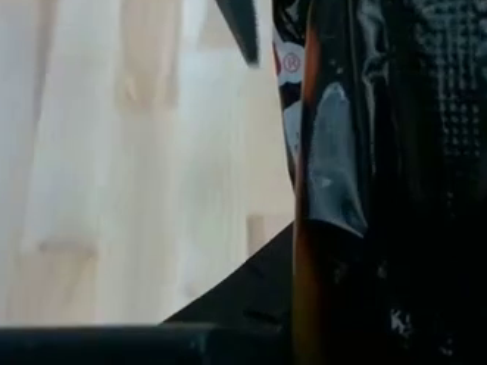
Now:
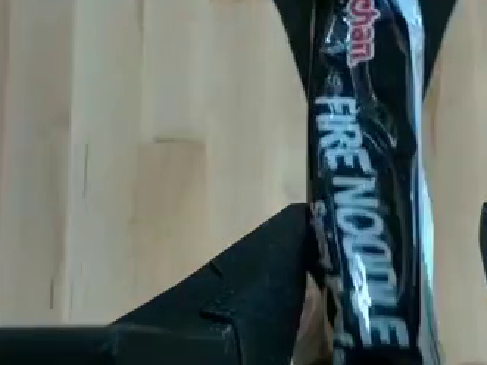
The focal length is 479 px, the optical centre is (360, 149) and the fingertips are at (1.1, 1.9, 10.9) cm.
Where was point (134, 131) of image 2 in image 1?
[12, 240]
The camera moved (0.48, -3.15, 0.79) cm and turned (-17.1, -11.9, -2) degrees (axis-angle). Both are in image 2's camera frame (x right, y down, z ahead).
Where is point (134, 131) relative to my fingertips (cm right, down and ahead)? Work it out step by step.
Match in image 1: (12, 240)
Lens distortion: small
Corrected for the turn = (12, 240) rotated by (17.1, 11.9, 2) degrees = (148, 84)
Disparity in y = 84 - 131 = -47 px
Pixels from centre = 84 - 149 = -65 px
Depth = (focal length * move down - pixels from centre * move ahead) / disparity = (479 * (-3.15) - (-65) * 0.79) / (-47) = (-1508.85 - (-51.35)) / (-47) = -1457.5 / (-47) = 31.0 cm
Right of the camera = (x - centre x) * depth / focal length = (134 - 360) * 31.0 / 479 = -14.6 cm
Down from the camera = (y - centre y) * depth / focal length = (131 - 149) * 31.0 / 479 = -1.2 cm
From the fingertips = (right, down, depth) - fingertips = (-14.6, -1.2, 31.0) - (1.1, 1.9, 10.9) = (-15.7, -3.1, 20.1) cm
Between the fingers? no
